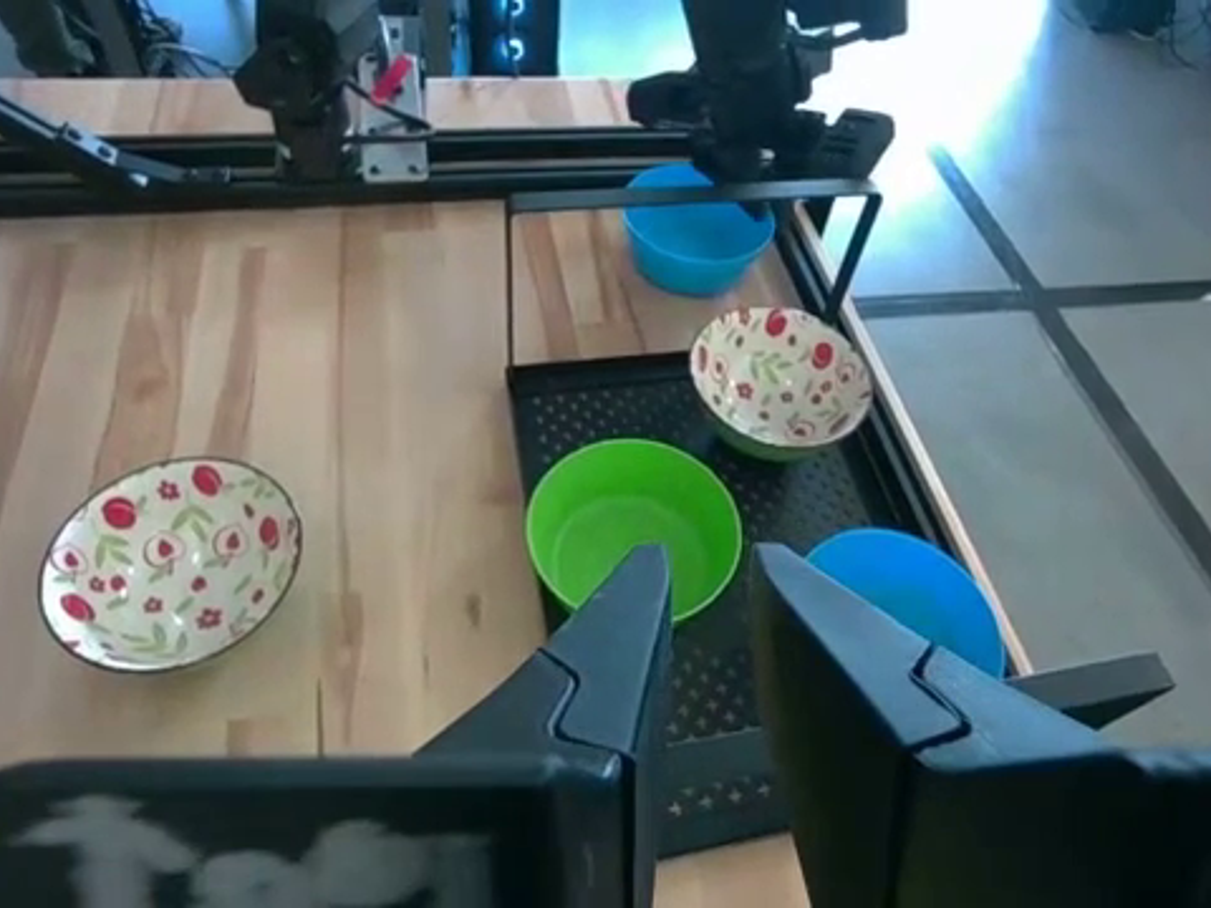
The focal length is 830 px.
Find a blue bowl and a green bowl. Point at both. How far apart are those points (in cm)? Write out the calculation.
Blue bowl: pixel (886, 566), depth: about 45.6 cm
Green bowl: pixel (629, 493), depth: about 49.8 cm
Difference across the image: about 14.9 cm
Depth difference = 49.8 - 45.6 = 4.2 cm
Straight-line distance = sqrt(difference across the image^2 + depth difference^2) = sqrt(14.9^2 + 4.2^2) = 15.5 cm
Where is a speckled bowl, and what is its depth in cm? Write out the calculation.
Location: (175, 556)
Edge pixels: (170, 462), (170, 669)
Apparent size = 669 - 462 = 207 px
Real size: about 10.9 cm
Depth = focal length * real size / apparent size = 830 * 10.9 / 207 = 43.7 cm
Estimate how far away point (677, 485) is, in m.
0.489
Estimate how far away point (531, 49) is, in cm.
217.7
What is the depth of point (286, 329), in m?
0.575
